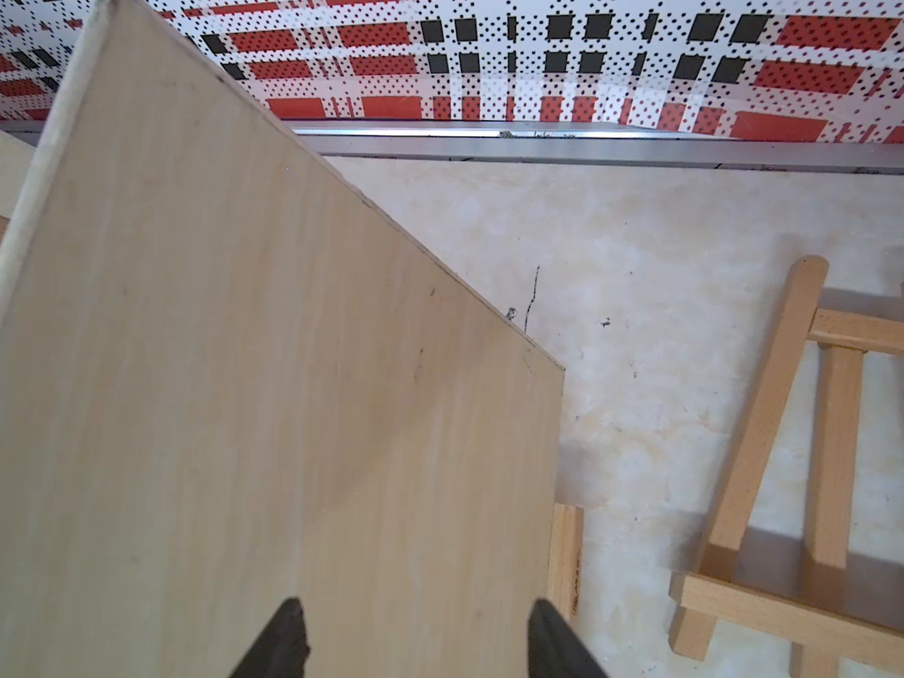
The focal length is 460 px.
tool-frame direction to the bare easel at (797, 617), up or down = down
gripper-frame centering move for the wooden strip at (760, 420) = 25 cm right and 9 cm down
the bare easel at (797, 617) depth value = 27 cm
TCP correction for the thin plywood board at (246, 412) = 5 cm left and 2 cm up
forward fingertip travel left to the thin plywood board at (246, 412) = 5 cm
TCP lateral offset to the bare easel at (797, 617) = 23 cm right
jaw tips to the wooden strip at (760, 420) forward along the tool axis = 21 cm
